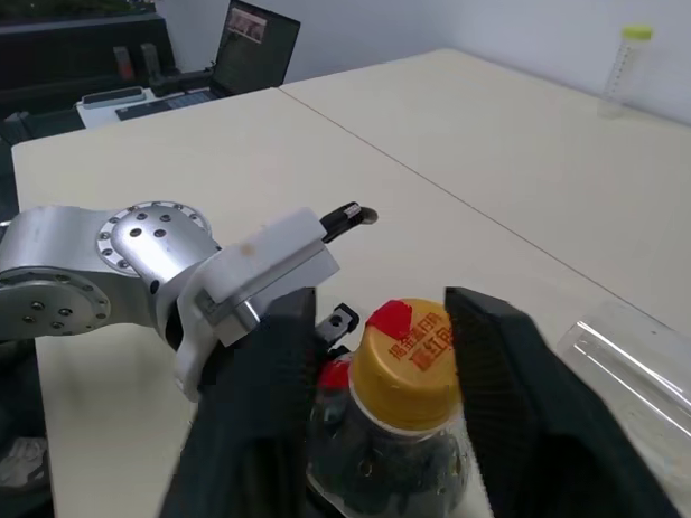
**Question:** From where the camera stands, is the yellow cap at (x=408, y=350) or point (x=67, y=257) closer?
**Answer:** Closer: the yellow cap at (x=408, y=350)

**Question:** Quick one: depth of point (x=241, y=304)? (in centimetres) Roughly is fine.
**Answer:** The camera is 14 cm from point (x=241, y=304).

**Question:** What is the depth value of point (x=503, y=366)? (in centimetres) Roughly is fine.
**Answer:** Somewhere near 7 cm.

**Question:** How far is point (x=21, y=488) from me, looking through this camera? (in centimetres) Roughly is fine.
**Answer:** Roughly 82 cm from the viewpoint.

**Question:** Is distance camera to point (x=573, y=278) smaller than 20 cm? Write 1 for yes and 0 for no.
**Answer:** 0

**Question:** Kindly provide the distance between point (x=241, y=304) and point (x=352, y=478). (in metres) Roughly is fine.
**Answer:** Approximately 0.06 m.

